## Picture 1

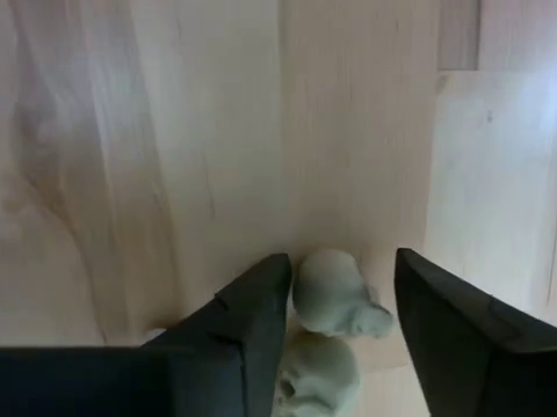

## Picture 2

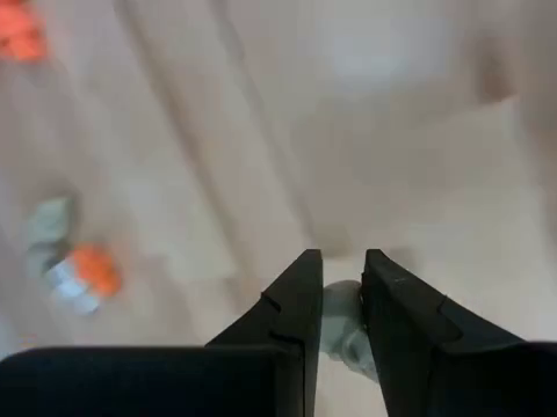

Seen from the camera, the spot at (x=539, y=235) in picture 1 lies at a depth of 12 cm.
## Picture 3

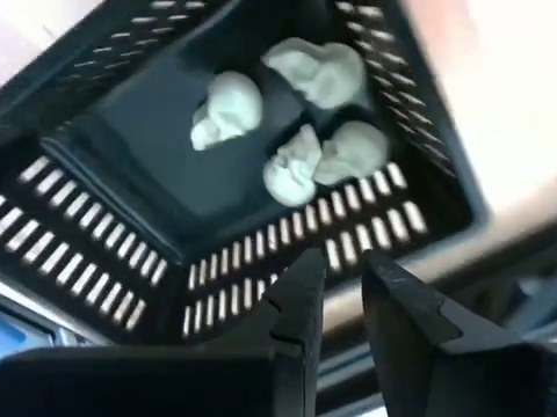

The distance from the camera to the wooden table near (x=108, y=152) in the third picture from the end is 9 cm.
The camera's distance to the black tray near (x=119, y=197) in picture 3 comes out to 18 cm.
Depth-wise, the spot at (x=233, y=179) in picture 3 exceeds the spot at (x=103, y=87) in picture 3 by 3 cm.
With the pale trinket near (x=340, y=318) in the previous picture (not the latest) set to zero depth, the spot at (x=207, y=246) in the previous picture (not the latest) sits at 9 cm.
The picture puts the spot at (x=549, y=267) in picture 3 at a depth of 17 cm.
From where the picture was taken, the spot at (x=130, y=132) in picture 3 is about 16 cm away.
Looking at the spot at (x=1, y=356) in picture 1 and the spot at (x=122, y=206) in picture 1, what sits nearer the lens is the spot at (x=1, y=356) in picture 1.
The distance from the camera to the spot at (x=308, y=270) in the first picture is 10 cm.
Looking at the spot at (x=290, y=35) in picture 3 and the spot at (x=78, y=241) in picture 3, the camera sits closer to the spot at (x=290, y=35) in picture 3.
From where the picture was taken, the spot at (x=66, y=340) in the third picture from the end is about 10 cm away.
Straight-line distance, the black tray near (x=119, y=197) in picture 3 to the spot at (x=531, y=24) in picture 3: 18 cm.
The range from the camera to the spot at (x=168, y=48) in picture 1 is 9 cm.
